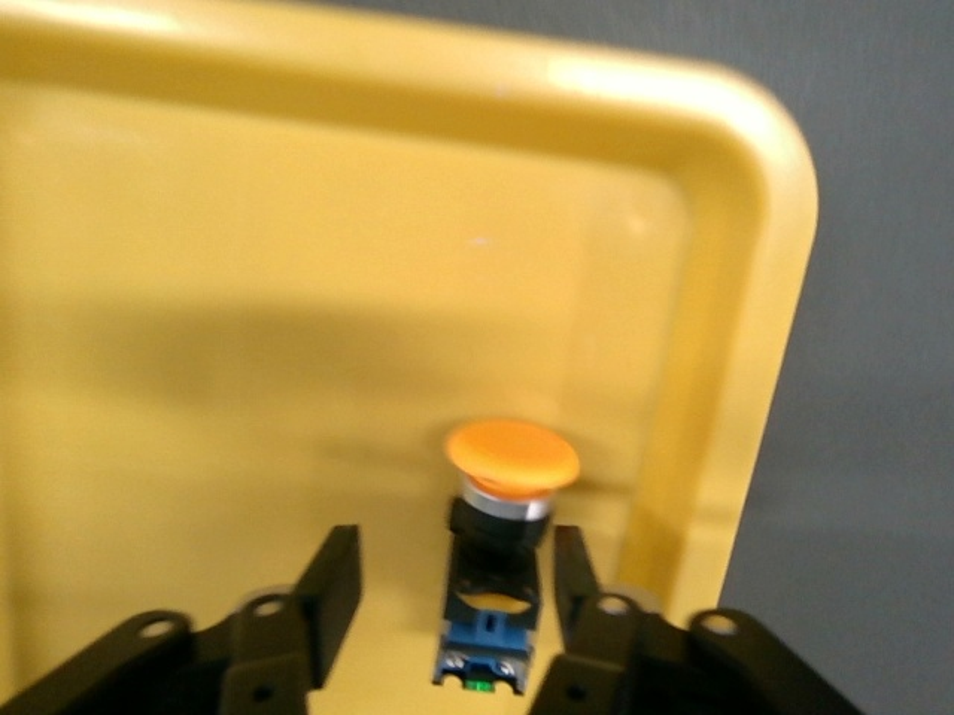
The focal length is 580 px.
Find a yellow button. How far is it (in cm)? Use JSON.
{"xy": [512, 458], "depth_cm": 16.3}
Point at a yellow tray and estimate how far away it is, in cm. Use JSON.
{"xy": [306, 237], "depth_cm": 17.7}
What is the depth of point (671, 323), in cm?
18.0
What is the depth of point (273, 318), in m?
0.183
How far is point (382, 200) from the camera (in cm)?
17.4
